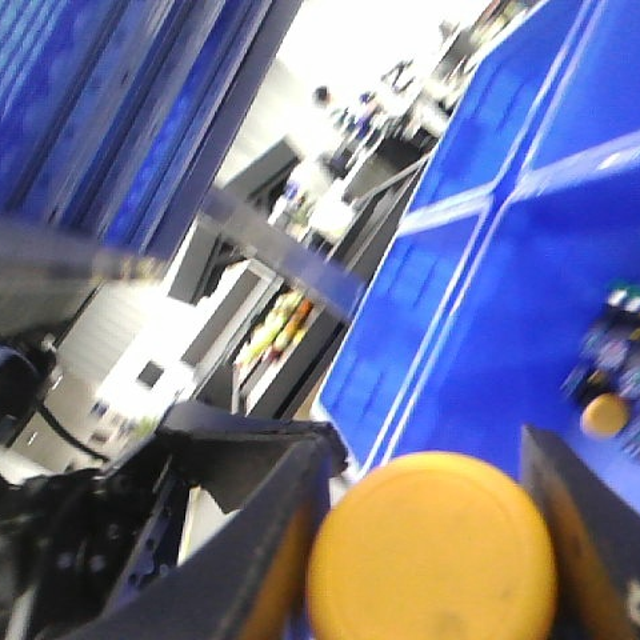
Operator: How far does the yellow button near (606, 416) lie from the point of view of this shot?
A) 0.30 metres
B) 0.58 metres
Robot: B
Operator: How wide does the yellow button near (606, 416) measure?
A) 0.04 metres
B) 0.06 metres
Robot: A
